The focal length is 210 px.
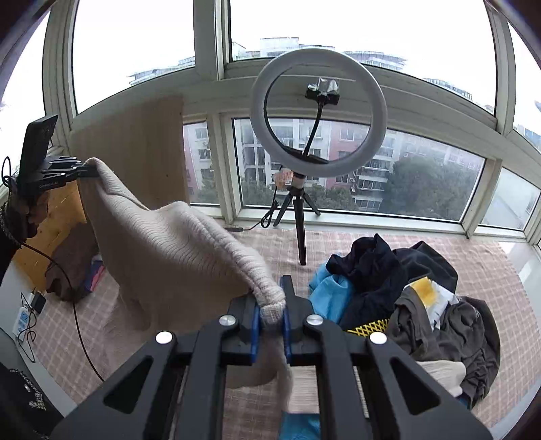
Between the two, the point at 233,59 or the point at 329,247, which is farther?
the point at 329,247

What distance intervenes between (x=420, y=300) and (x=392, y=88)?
1.368 feet

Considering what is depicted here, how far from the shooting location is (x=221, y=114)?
451 millimetres

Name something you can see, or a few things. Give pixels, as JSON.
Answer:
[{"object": "tripod", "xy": [318, 112]}, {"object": "checked mat", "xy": [473, 267]}]

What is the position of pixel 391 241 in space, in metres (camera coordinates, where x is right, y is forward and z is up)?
(0.356, 0.546, -0.042)

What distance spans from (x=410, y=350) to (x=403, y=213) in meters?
0.505

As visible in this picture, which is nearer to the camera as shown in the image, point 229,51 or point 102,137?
point 229,51

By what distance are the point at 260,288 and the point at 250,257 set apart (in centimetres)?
1.6

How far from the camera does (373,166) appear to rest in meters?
0.518

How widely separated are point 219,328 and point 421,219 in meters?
0.753

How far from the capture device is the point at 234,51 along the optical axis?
1.226ft

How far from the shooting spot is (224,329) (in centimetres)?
7.0

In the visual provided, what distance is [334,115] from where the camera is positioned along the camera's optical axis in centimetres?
41.2

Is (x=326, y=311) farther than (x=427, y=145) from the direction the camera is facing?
No

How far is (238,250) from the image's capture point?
105mm

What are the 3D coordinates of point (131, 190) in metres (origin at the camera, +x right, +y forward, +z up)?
(-0.417, 0.514, 0.109)

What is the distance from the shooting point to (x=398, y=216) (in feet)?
1.972

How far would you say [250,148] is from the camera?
54.4 cm
